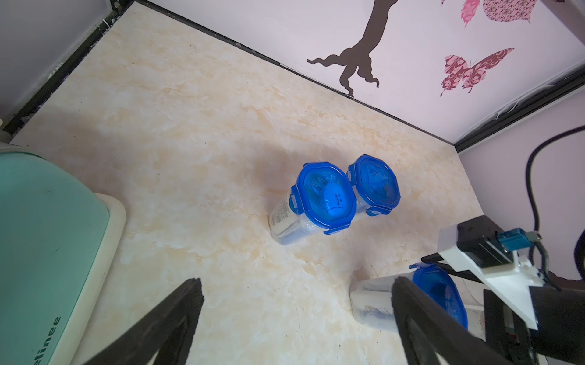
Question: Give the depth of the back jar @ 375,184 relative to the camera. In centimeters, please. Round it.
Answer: 29 cm

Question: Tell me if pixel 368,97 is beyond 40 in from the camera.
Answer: no

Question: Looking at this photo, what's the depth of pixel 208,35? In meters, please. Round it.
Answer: 0.49 m

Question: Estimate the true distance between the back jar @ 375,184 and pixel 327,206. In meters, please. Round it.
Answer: 0.09 m

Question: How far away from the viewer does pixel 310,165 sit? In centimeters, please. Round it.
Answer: 26 cm

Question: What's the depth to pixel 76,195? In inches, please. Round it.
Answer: 7 in

